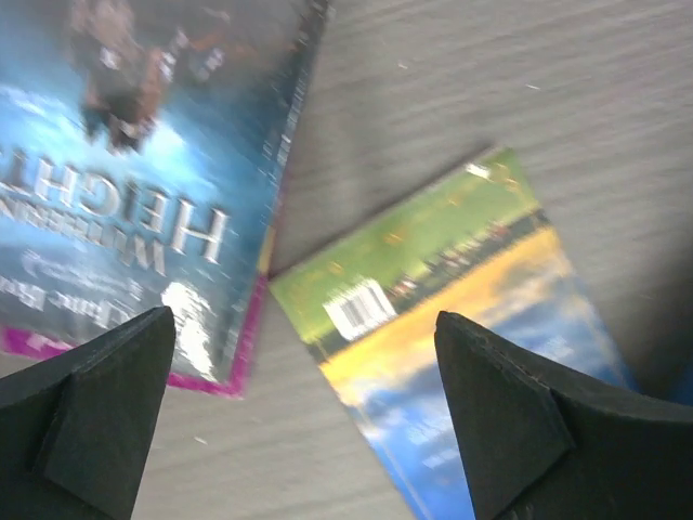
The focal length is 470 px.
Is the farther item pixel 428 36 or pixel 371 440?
pixel 371 440

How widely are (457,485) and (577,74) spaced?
238mm

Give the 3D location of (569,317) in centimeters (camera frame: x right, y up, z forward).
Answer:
(12.1, -3.2, 26.3)

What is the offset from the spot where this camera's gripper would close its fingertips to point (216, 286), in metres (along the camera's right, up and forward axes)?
(-0.046, 0.006, 0.064)

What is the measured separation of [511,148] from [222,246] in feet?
0.531

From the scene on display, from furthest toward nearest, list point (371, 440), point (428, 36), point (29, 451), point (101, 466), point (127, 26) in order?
point (371, 440)
point (428, 36)
point (127, 26)
point (101, 466)
point (29, 451)

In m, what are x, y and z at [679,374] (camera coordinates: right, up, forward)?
(0.191, -0.066, 0.282)

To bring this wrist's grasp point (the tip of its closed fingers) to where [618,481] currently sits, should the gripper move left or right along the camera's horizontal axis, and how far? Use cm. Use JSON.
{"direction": "right", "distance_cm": 5.1}

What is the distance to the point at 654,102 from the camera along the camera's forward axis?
258mm

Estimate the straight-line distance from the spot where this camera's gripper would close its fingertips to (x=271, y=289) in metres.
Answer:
0.116

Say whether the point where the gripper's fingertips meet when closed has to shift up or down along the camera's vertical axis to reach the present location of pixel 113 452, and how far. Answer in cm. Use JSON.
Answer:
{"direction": "down", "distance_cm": 2.4}

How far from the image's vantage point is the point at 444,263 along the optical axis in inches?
10.13

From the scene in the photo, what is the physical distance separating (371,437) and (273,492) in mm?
71

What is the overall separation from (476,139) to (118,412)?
0.220m

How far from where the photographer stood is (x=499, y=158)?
0.252 m

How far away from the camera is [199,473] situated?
0.277 metres

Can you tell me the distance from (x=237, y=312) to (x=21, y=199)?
0.112m

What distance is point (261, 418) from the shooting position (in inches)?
10.77

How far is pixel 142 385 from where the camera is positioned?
0.117m

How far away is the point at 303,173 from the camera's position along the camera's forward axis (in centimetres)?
25.3

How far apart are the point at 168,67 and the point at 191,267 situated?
0.088m

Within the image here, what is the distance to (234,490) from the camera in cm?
28.0

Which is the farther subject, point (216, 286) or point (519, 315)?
point (519, 315)

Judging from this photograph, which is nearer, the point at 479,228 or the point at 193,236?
the point at 193,236

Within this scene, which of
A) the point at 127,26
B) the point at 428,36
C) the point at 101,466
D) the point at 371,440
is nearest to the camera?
the point at 101,466

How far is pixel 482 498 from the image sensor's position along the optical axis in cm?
11.3

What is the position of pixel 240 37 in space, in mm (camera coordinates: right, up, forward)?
(-45, 95, 196)
